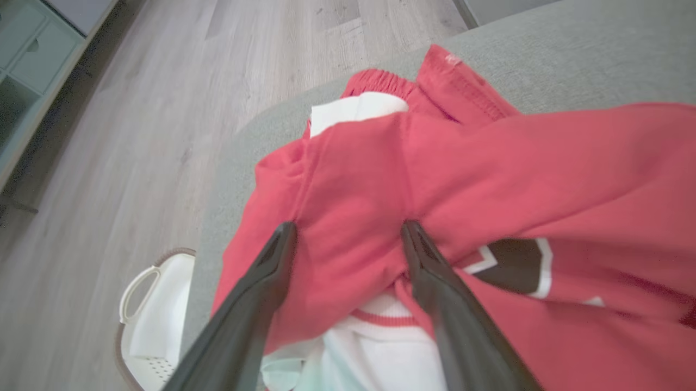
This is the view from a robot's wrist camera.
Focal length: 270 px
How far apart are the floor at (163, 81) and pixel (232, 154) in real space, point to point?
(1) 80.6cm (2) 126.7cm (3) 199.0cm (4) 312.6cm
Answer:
2
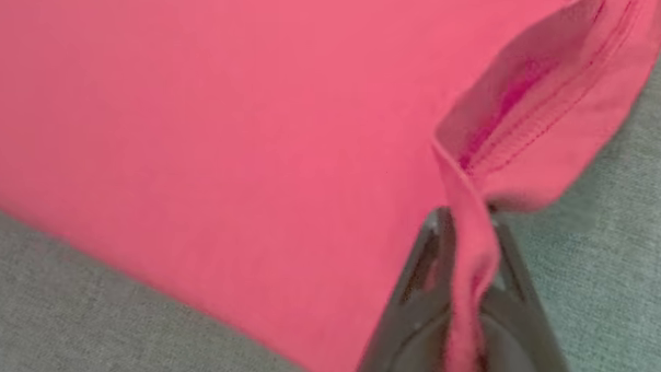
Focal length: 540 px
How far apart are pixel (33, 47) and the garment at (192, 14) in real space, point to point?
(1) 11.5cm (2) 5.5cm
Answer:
2
